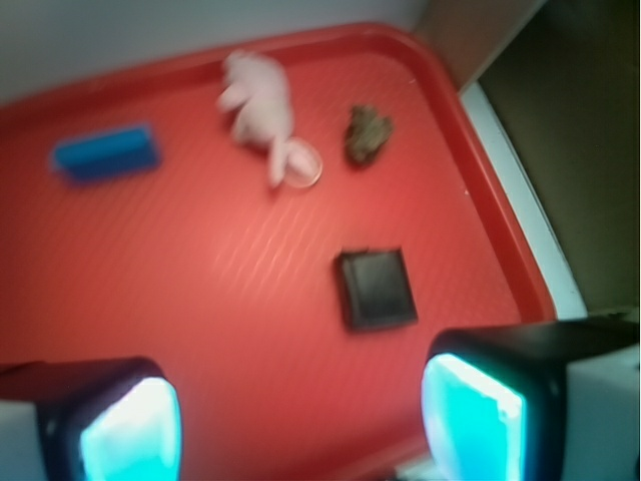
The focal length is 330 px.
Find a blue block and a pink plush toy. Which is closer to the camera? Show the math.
Blue block: pixel (112, 144), depth ≈ 21.9 cm
Pink plush toy: pixel (256, 90), depth ≈ 24.4 cm
Compare the depths: 21.9 < 24.4
Closer: blue block
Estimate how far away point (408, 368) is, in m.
0.23
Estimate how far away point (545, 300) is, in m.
0.24
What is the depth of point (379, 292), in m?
0.23
